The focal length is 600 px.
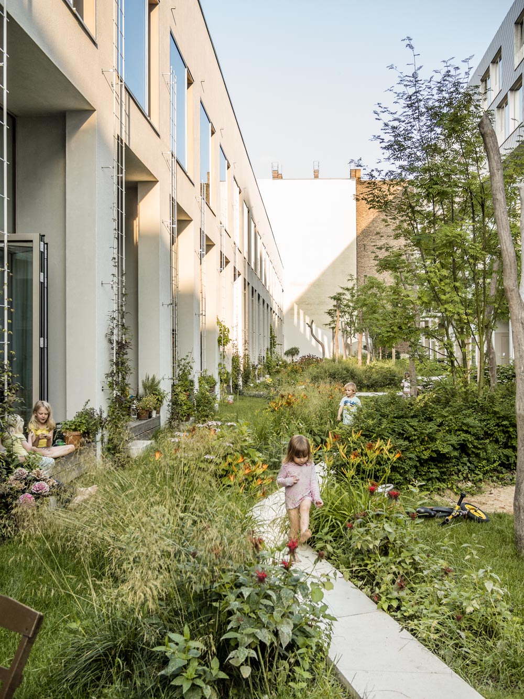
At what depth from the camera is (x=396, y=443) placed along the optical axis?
25.2 ft

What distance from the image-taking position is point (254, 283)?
28922 mm

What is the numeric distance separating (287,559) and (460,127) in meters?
9.54

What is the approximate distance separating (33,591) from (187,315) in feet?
32.7

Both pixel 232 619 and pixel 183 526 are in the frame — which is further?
pixel 183 526

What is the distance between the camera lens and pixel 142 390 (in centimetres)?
1091

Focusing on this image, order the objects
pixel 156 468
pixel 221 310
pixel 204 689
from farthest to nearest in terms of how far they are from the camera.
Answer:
pixel 221 310 > pixel 156 468 > pixel 204 689

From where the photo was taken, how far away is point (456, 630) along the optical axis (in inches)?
145

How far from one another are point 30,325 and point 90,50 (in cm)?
356

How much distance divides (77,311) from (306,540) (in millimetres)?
4254

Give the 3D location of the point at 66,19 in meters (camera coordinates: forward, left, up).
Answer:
(6.73, 2.21, 3.73)

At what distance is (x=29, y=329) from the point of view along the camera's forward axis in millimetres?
7527

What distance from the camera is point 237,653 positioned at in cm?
274

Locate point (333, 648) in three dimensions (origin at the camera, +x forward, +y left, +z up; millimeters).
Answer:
(3391, -405, -1705)

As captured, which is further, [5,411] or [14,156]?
[14,156]

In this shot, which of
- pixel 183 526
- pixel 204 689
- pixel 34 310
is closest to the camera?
pixel 204 689

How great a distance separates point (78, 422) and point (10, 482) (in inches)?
85.8

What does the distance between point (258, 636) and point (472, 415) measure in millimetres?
6644

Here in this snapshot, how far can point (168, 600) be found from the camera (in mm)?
3172

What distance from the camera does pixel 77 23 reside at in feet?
23.2

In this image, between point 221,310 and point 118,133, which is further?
point 221,310

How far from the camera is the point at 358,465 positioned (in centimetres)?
781

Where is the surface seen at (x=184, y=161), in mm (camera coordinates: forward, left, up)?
(13523, 1756, 4275)
